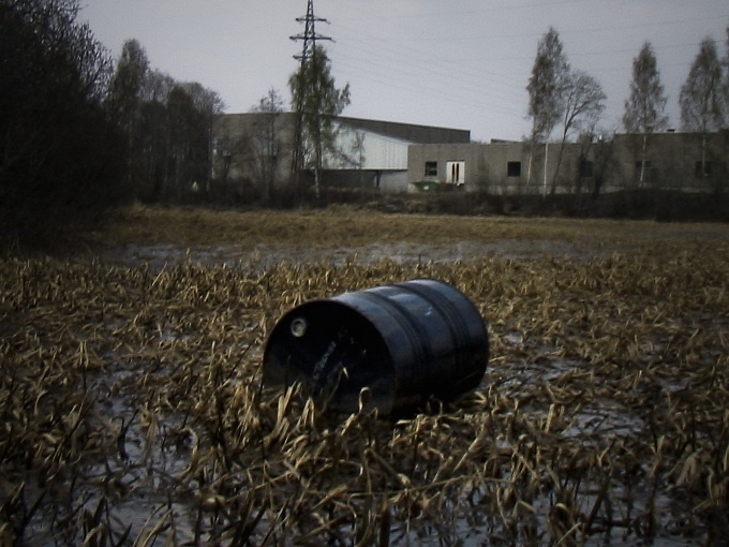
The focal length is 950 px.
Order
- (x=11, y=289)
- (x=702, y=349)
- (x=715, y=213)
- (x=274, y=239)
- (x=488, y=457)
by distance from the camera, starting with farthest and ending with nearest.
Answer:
1. (x=715, y=213)
2. (x=274, y=239)
3. (x=11, y=289)
4. (x=702, y=349)
5. (x=488, y=457)

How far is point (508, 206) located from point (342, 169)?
1921cm

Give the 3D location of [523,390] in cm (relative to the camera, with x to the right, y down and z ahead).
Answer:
(109, 80, 653)

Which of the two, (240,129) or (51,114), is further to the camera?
(240,129)

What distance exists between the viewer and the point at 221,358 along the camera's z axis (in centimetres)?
644

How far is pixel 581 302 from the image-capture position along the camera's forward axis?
1169 cm

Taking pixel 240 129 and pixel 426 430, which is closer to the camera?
pixel 426 430

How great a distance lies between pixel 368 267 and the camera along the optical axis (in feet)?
48.5

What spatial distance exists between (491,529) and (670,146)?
63.0m

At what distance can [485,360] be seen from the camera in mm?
6208

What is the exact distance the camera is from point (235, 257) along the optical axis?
18393 millimetres

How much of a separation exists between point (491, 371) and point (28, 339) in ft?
12.4

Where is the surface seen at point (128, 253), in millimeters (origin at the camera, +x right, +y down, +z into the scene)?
(-4901, -411, 19738)

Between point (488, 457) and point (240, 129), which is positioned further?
point (240, 129)

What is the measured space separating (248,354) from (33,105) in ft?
41.9

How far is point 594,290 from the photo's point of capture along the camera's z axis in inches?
527

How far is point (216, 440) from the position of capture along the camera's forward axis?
15.0ft

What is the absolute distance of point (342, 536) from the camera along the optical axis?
12.4ft

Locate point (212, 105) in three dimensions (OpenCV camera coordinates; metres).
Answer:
(-11.29, -12.48, 70.88)

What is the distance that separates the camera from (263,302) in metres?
10.7

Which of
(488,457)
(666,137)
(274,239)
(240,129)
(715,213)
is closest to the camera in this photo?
(488,457)

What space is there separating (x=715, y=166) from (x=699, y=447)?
55.6 meters

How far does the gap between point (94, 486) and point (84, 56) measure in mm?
18762
